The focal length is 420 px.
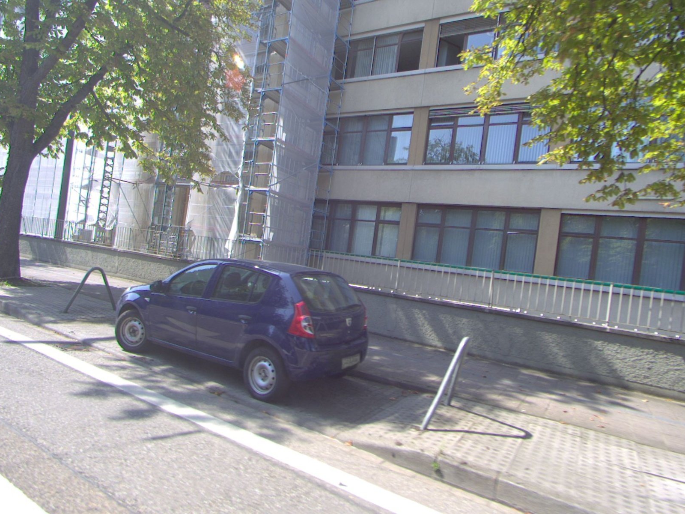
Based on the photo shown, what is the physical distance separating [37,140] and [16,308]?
4.75 m

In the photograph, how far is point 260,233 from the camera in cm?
1923

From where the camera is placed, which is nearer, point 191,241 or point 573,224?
point 573,224

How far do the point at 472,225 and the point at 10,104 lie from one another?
1531cm

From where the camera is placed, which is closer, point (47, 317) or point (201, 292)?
point (201, 292)

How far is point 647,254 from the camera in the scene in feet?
48.2

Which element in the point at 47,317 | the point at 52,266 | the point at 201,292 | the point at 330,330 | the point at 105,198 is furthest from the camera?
the point at 105,198

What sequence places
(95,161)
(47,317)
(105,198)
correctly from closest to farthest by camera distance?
(47,317)
(105,198)
(95,161)

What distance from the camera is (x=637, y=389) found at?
22.4 ft

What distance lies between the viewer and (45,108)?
414 inches

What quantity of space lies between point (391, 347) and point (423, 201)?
11531 millimetres

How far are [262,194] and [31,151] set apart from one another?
940cm

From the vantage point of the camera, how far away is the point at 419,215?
19121mm

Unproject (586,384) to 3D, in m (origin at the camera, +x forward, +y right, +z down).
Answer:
(6.85, 4.02, 2.03)

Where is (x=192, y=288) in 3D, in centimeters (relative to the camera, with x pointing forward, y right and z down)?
(572, -203, 41)

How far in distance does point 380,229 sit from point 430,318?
11752 mm

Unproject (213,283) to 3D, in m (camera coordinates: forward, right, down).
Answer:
(5.46, -1.66, 0.33)

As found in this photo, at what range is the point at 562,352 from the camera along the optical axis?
743cm

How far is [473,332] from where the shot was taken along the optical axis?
824 centimetres

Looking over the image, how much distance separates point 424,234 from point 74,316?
46.9 feet

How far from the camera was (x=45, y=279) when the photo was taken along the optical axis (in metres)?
11.6

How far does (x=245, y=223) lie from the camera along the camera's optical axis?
17.7 meters

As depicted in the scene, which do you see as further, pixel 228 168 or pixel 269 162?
pixel 228 168
